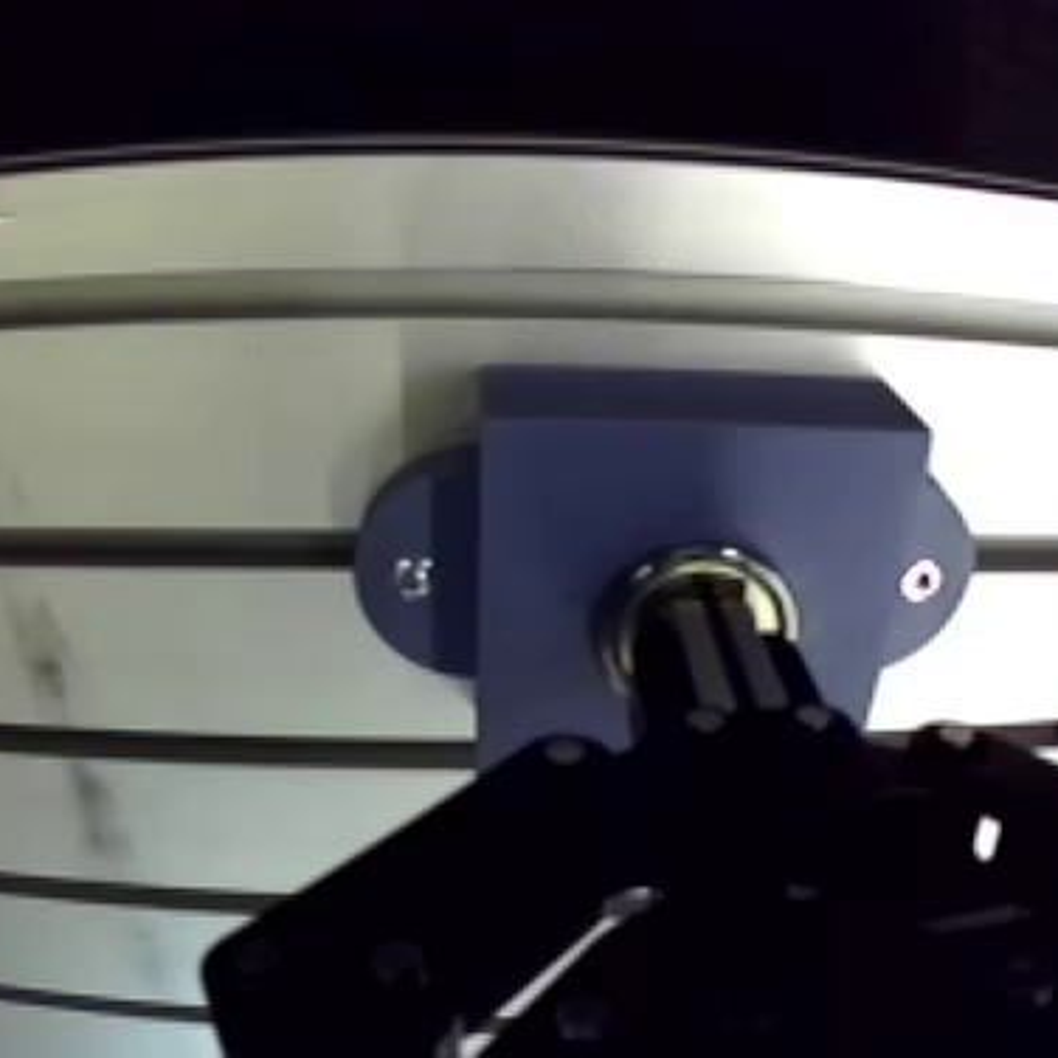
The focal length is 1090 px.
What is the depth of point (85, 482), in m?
0.194
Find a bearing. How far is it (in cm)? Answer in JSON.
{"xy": [704, 564], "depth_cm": 17.4}
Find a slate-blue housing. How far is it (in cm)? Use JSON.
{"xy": [569, 507], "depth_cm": 17.3}
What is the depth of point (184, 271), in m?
0.176
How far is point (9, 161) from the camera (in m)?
0.167
